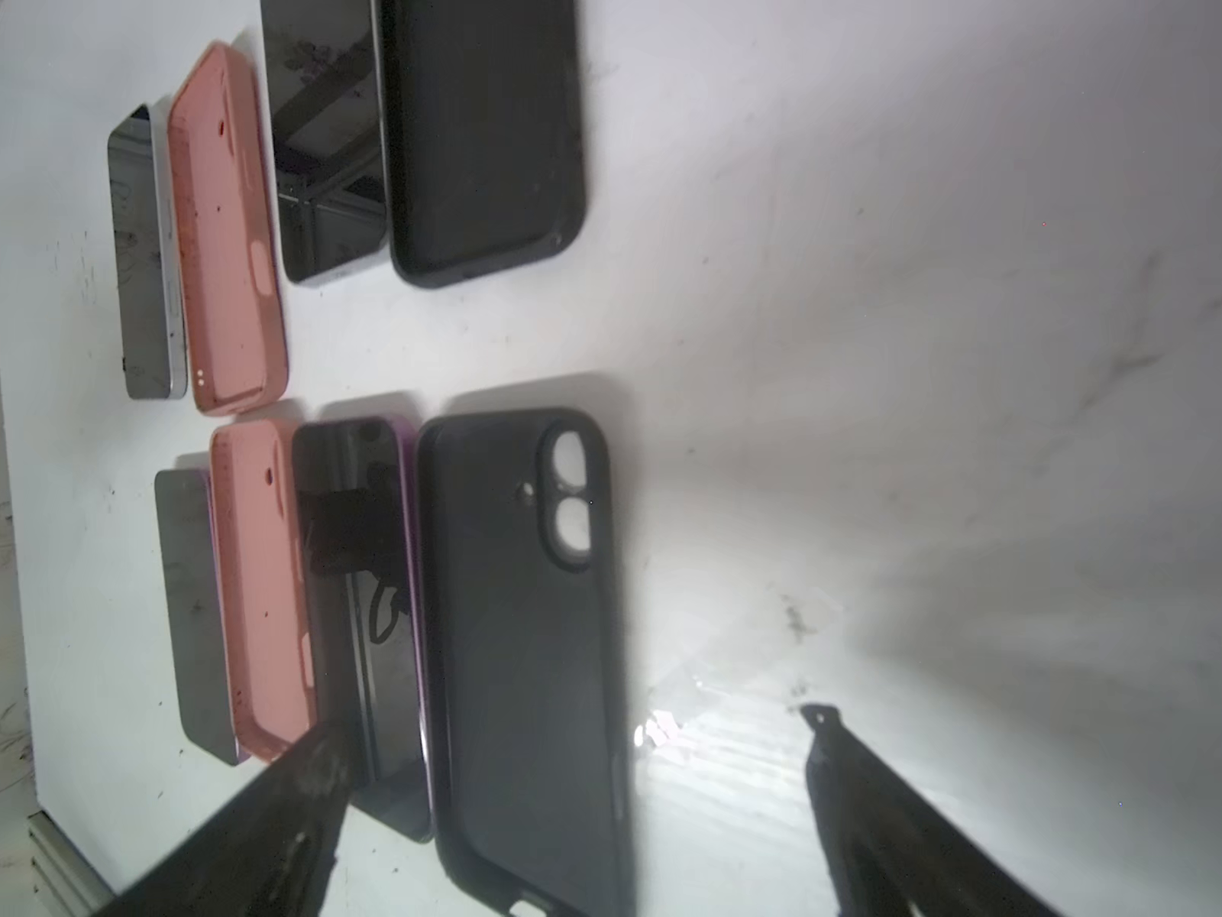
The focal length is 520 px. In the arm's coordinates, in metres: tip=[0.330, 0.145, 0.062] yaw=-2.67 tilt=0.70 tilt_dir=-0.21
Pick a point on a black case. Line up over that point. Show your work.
Black case: at (523, 647)
Where the gripper would land: (671, 647)
Offset right in the picture ~ -0.047 m
Offset up in the picture ~ -0.009 m
Picture right, in the arm's axes = (cos(yaw), sin(yaw)) = (cos(-2.67), sin(-2.67)) = (-0.891, -0.454)
Picture up, in the arm's axes = (-sin(yaw), cos(yaw)) = (0.454, -0.891)
Move = offset right * picture right + offset up * picture up = -0.047 * (-0.891, -0.454) + (-0.009) * (0.454, -0.891) = (0.038, 0.029) m
Target = tip + move = (0.330, 0.145) + (0.038, 0.029) = (0.368, 0.174) m
Length of the move = sqrt(0.038**2 + 0.029**2) = 0.048 m
Lined up before moving (within 0.02 m)? 0.048 >= 0.02, so no
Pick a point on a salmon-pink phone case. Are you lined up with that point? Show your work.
Salmon-pink phone case: at (218, 176)
Where the gripper would land: (671, 647)
Offset right in the picture ~ -0.235 m
Offset up in the picture ~ 0.171 m
Picture right, in the arm's axes = (cos(yaw), sin(yaw)) = (cos(-2.67), sin(-2.67)) = (-0.891, -0.454)
Picture up, in the arm's axes = (-sin(yaw), cos(yaw)) = (0.454, -0.891)
Move = offset right * picture right + offset up * picture up = -0.235 * (-0.891, -0.454) + 0.171 * (0.454, -0.891) = (0.287, -0.046) m
Target = tip + move = (0.330, 0.145) + (0.287, -0.046) = (0.617, 0.099) m
Length of the move = sqrt(0.287**2 + (-0.046)**2) = 0.291 m
Lined up (within 0.02 m)? 0.291 >= 0.02, so no
